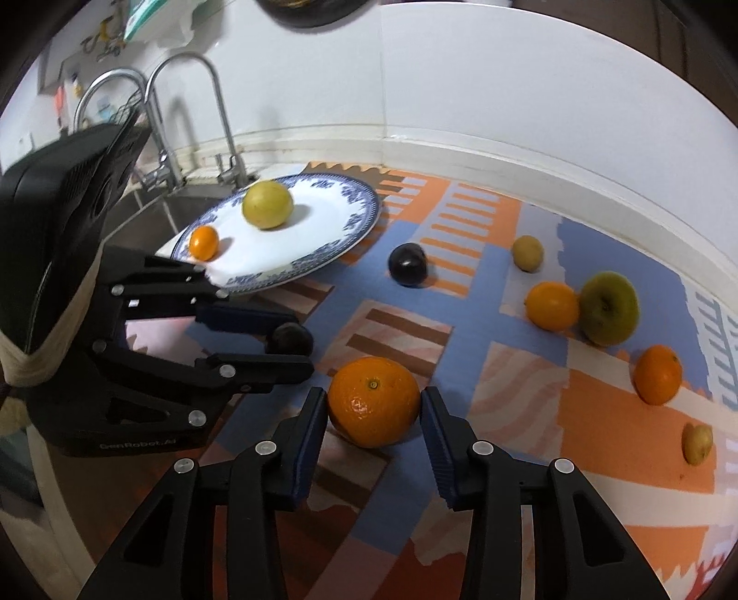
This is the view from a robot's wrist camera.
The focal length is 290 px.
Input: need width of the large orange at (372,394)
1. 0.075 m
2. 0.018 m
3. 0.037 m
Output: 3
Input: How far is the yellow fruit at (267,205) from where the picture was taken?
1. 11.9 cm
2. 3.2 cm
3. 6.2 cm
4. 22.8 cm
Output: 4
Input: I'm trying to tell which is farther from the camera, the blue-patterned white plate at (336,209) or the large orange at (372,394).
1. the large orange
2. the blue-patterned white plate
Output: 2
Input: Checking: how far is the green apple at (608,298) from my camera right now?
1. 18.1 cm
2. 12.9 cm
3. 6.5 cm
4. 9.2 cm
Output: 2
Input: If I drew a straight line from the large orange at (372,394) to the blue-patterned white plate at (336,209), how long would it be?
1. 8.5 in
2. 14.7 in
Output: 1
